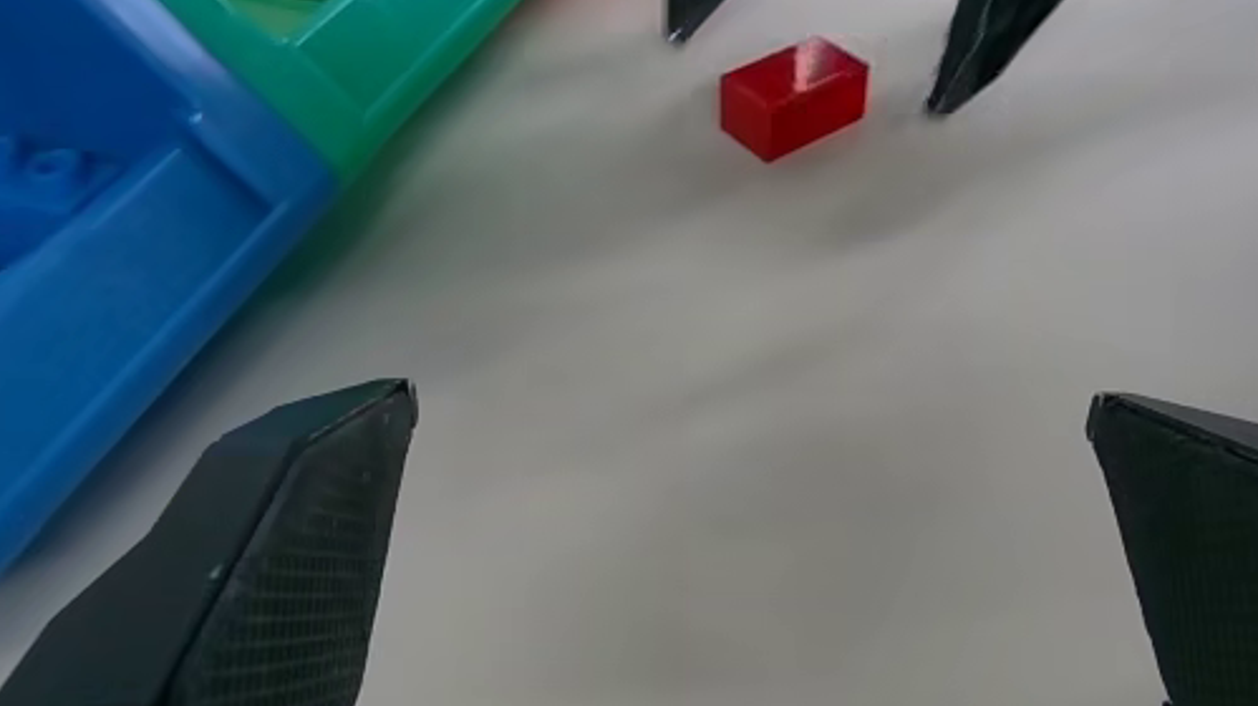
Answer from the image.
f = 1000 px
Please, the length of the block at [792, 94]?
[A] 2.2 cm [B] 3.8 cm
[B] 3.8 cm

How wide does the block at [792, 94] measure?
2.4 cm

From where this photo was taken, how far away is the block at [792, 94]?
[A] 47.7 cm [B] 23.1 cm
[B] 23.1 cm

